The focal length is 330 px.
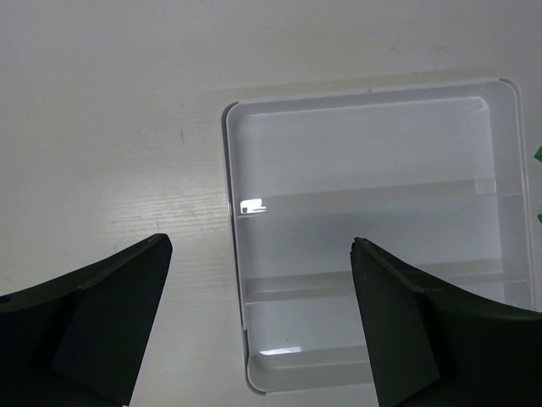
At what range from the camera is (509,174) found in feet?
1.026

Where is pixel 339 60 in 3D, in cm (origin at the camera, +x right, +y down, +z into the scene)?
(6.9, -14.9, 33.7)

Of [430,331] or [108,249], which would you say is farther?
[108,249]

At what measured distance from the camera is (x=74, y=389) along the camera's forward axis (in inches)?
3.18

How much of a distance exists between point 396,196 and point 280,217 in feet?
0.389

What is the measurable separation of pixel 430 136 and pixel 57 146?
38.2 centimetres

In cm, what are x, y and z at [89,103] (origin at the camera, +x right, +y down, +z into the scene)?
(-18.8, -10.6, 34.1)

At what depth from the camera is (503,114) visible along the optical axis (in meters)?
0.313

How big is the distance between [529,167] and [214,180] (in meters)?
0.321

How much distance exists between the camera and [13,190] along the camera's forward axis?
1.122 feet

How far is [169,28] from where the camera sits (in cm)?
34.0

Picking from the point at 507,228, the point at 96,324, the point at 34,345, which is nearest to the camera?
the point at 34,345

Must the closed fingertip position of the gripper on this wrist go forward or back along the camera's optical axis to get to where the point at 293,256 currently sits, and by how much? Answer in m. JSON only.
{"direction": "forward", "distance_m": 0.186}

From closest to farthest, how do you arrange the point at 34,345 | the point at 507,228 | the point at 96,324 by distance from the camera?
the point at 34,345 → the point at 96,324 → the point at 507,228

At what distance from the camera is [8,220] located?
34.2 centimetres

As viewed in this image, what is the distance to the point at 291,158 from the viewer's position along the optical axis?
335mm

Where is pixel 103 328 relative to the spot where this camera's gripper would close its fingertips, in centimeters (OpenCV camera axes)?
(-4.1, 1.8, -5.7)

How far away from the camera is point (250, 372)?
0.306m

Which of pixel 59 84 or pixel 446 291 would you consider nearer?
pixel 446 291

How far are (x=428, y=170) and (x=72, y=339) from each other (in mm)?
334

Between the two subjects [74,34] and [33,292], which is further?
[74,34]

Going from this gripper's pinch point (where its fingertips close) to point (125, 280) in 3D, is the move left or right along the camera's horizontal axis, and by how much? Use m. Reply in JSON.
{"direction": "left", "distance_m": 0.040}

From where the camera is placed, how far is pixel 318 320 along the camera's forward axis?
336 millimetres

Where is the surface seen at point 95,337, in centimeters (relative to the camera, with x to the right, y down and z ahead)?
(-4.7, 3.5, 8.8)

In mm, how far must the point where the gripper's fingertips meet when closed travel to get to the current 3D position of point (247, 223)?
187

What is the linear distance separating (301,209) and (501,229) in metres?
0.202

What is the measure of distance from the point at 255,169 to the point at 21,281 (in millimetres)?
270
